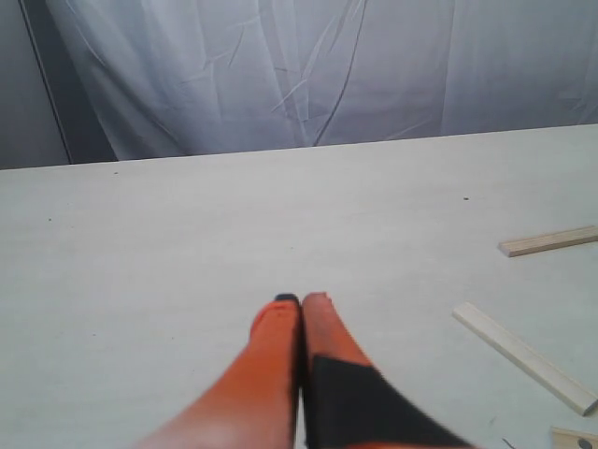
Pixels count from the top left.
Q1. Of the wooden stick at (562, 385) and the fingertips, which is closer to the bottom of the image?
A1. the wooden stick at (562, 385)

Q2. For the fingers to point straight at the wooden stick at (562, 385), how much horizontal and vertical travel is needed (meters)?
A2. 0.179 to the right; 0.157 down

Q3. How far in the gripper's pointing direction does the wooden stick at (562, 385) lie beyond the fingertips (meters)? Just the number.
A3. 0.153

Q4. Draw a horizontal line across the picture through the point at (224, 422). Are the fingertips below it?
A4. no

